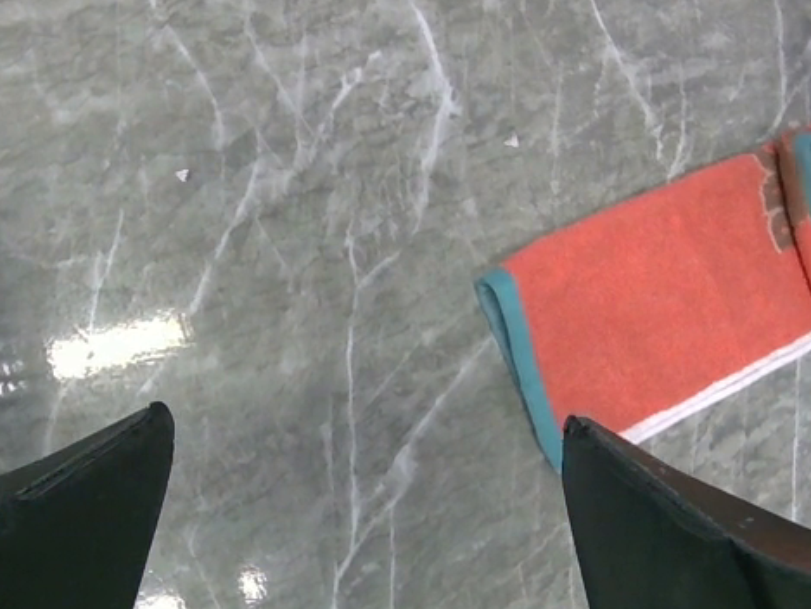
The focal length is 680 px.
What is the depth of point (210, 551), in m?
0.324
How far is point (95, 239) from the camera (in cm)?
31.6
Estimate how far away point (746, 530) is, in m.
0.084
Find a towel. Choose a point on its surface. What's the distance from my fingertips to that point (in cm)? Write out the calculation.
Where the fingertips would meet: at (364, 427), depth ≈ 14.9 cm
Towel: at (638, 315), depth ≈ 38.5 cm
Ahead = object depth - fingertip depth = 38.5 - 14.9 = 23.6 cm
Right of the fingertips ≈ 14.7 cm
Down from the fingertips ≈ -3.5 cm
Straight-line distance = sqrt(ahead^2 + right^2 + down^2) = sqrt(23.6^2 + 14.7^2 + (-3.5)^2) = 28.0 cm
